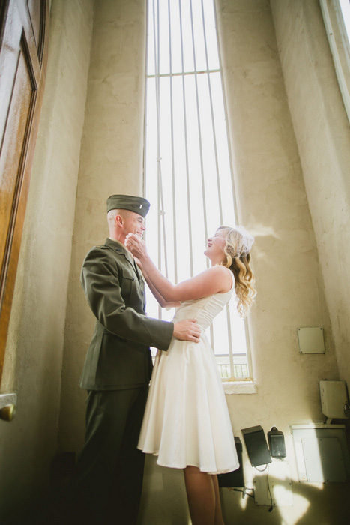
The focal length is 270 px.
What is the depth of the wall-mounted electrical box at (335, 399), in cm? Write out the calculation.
Edges: (333, 380), (333, 419)
Real size: about 24.3 cm
Apparent size = 419 - 380 = 39 px
Distance = focal length * real size / apparent size = 270 * 24.3 / 39 = 168.2 cm
